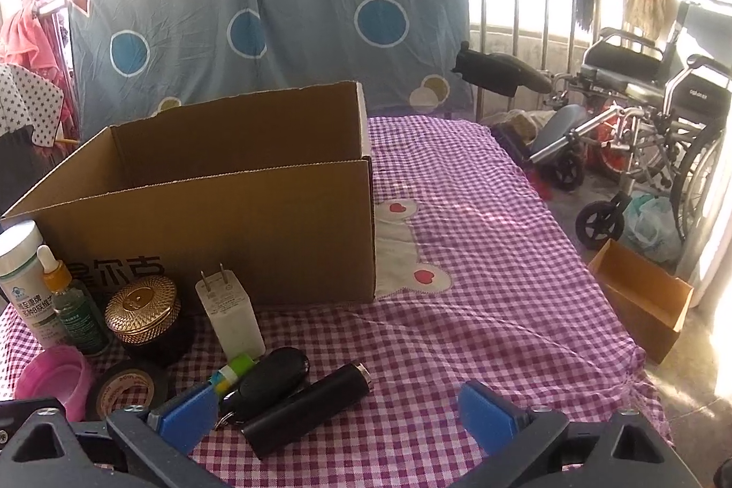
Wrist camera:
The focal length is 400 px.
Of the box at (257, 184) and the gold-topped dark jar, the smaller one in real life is the gold-topped dark jar.
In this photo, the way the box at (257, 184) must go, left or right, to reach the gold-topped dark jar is left.
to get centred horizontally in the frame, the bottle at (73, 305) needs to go right.
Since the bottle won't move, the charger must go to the left in the image to meet it.
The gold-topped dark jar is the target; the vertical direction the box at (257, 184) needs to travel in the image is down.
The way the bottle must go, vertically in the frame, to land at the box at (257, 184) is up.
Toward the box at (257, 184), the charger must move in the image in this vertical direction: up.
